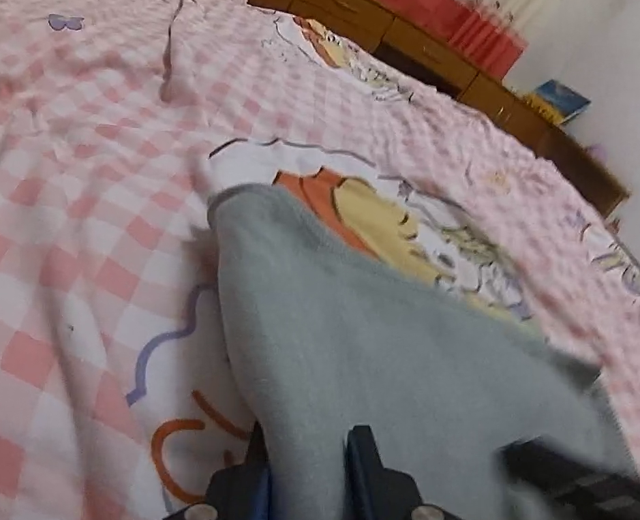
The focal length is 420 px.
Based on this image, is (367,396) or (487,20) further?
(487,20)

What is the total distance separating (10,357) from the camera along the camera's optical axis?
0.102 metres

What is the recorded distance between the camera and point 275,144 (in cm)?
38.1

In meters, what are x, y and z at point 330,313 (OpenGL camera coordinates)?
(0.004, -0.022, -0.170)

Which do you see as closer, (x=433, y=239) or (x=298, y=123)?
(x=433, y=239)

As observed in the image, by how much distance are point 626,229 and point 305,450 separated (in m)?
2.508

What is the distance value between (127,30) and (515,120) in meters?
2.429

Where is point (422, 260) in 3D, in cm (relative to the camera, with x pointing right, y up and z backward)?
(7.4, 0.1, -29.7)

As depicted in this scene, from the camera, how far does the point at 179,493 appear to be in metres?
0.106

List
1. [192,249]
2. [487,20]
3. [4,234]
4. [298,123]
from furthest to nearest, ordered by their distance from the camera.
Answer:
[487,20] → [298,123] → [192,249] → [4,234]

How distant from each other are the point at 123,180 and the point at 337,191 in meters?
0.168

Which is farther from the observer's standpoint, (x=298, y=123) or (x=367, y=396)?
(x=298, y=123)

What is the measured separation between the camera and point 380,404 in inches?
6.02

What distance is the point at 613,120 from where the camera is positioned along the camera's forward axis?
2114mm

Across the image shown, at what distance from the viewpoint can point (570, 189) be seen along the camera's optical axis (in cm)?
87.8

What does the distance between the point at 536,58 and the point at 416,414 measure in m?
3.273

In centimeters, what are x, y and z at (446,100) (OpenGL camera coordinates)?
(33.4, 43.7, -103.4)

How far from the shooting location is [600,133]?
2.192m

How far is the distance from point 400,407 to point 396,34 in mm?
2378

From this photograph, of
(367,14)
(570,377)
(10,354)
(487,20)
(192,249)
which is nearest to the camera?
(10,354)

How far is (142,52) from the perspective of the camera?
14.03 inches

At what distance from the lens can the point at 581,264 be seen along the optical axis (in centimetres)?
63.8

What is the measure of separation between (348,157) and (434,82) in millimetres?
2186
